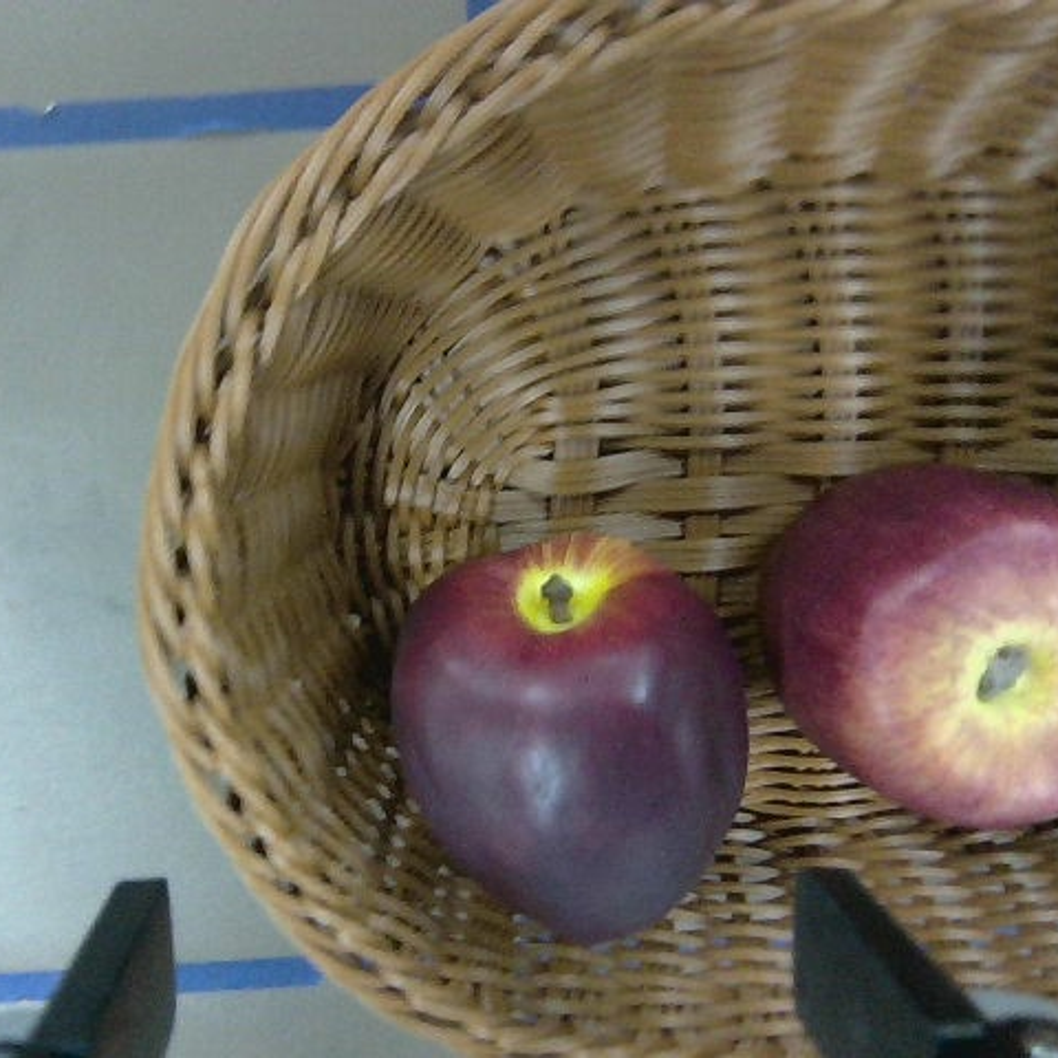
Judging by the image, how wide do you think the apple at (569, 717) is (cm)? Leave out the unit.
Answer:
7.7
